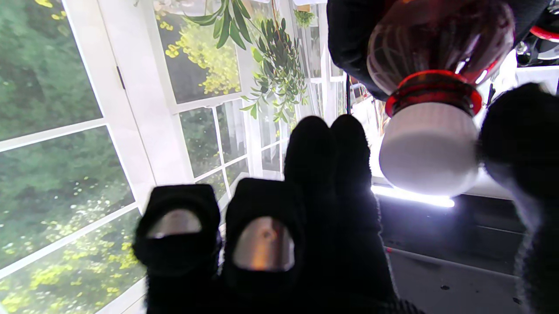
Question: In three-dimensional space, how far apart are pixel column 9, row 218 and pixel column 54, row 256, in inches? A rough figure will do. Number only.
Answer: 4

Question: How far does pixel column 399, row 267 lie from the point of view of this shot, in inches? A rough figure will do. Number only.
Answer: 81

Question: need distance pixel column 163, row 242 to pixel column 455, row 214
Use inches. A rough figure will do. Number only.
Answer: 112

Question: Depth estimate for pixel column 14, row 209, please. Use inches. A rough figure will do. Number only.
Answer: 13

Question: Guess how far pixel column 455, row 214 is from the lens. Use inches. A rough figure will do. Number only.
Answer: 90

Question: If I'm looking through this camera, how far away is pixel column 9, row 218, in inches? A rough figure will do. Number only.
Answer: 13

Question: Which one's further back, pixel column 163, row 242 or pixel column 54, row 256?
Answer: pixel column 54, row 256

